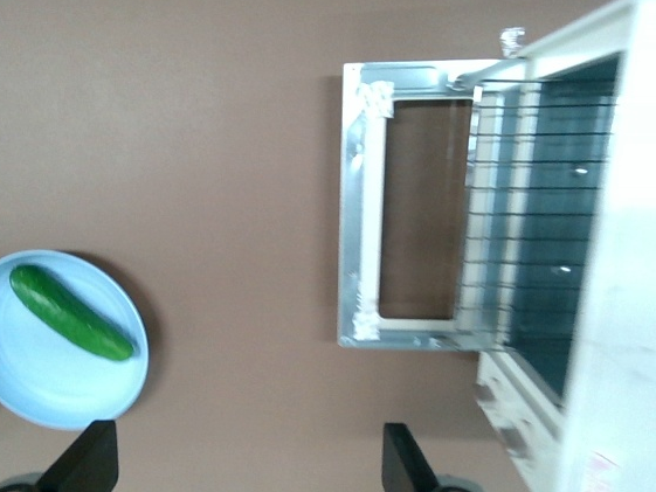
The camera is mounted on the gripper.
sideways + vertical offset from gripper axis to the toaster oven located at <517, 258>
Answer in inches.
Right by 9.2 inches, up by 1.0 inches
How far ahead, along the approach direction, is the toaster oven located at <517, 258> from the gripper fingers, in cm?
About 29.3 centimeters
